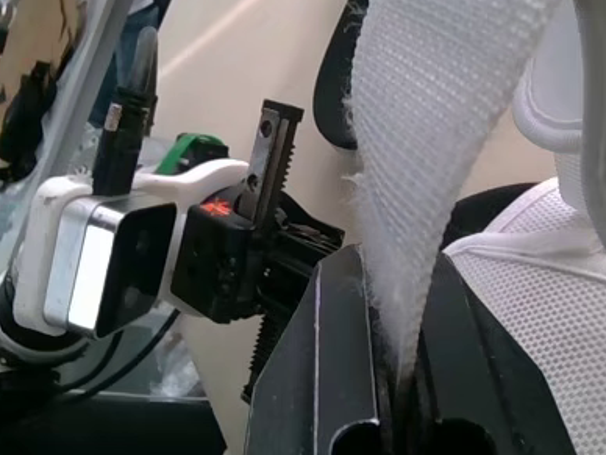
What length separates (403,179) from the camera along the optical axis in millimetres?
67

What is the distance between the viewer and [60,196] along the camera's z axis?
17.5 centimetres

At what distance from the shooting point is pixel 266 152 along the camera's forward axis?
20.7 centimetres

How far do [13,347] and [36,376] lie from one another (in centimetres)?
2.9

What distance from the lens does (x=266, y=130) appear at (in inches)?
8.28

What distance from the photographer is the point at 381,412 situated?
0.203 ft

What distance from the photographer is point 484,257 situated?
0.184 m

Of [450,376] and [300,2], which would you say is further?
[300,2]

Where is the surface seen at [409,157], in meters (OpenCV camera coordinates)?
(0.012, -0.008, 0.067)

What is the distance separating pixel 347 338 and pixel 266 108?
0.149 metres

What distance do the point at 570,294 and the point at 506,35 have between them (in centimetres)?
10.0

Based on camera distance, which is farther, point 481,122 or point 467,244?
point 467,244

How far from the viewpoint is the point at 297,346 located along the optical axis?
0.069 meters

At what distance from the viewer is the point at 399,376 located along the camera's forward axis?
0.224 feet

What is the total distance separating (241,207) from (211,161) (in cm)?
2.8

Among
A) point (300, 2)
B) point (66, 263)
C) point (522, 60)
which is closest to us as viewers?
point (522, 60)

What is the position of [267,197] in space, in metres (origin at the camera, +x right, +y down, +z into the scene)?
(-0.012, -0.010, 0.207)

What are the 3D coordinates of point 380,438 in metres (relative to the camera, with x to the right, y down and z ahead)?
(0.008, 0.021, 0.061)

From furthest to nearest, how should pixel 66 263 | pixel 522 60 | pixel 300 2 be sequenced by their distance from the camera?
pixel 300 2 > pixel 66 263 > pixel 522 60

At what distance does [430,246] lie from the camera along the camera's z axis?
0.065 meters

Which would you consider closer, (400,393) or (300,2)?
(400,393)

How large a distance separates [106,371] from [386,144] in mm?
344
